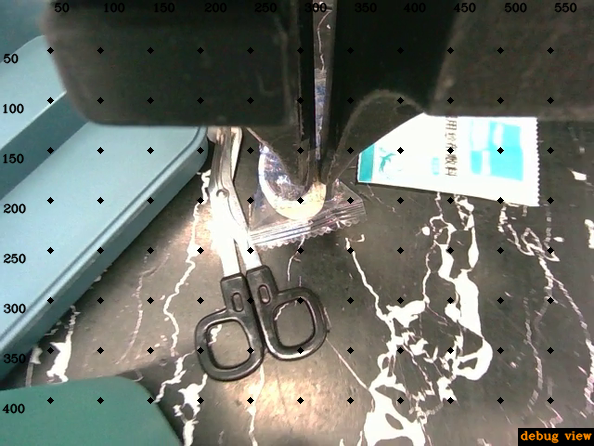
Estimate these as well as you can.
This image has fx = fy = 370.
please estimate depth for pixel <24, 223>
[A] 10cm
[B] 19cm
[B] 19cm
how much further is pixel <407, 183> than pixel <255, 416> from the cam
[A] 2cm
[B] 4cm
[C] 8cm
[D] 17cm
[B] 4cm
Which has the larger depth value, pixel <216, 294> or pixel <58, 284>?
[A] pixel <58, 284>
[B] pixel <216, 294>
[B] pixel <216, 294>
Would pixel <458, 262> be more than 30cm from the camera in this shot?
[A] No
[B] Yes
[A] No
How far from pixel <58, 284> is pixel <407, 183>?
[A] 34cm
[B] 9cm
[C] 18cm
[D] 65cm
[C] 18cm
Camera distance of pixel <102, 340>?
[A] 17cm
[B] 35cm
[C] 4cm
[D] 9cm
[A] 17cm
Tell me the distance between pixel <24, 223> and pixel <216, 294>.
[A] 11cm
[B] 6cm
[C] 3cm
[A] 11cm
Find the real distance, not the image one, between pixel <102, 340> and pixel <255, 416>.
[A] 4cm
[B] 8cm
[B] 8cm
